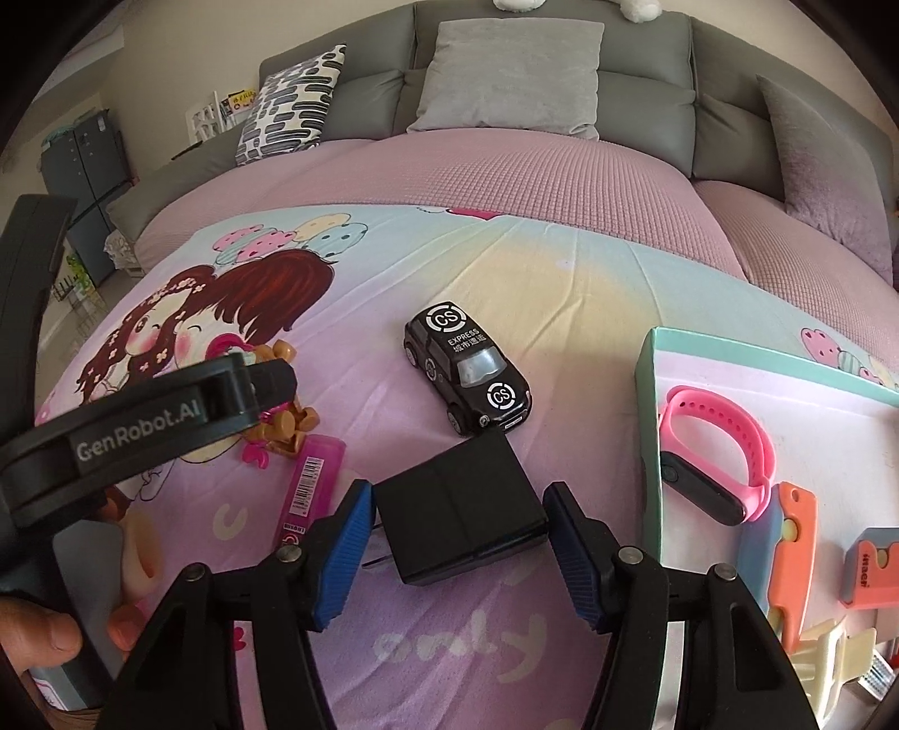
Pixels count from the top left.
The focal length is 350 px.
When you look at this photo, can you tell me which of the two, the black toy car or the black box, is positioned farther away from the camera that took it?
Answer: The black toy car.
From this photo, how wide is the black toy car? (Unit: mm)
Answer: 33 millimeters.
